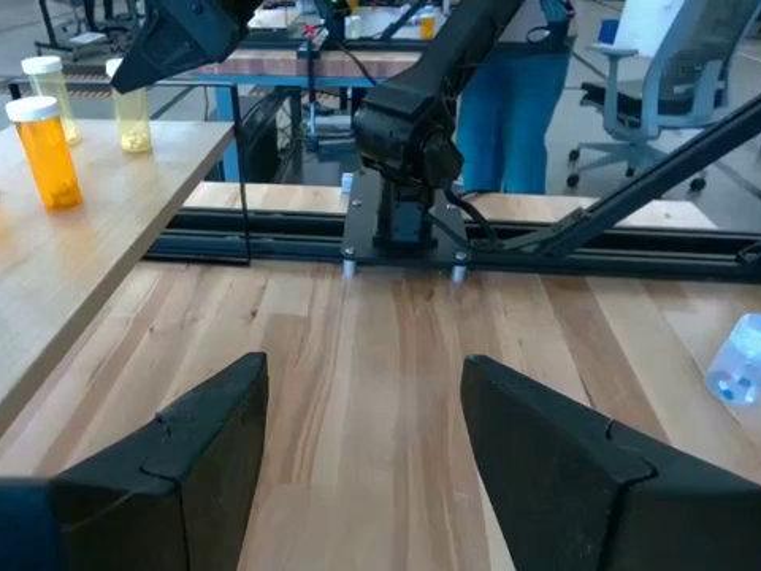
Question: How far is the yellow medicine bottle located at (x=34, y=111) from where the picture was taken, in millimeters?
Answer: 278 millimeters.

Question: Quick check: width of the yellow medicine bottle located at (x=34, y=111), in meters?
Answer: Somewhere near 0.022 meters.

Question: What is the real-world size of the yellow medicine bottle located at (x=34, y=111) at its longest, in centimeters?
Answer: It's 6.3 centimeters long.

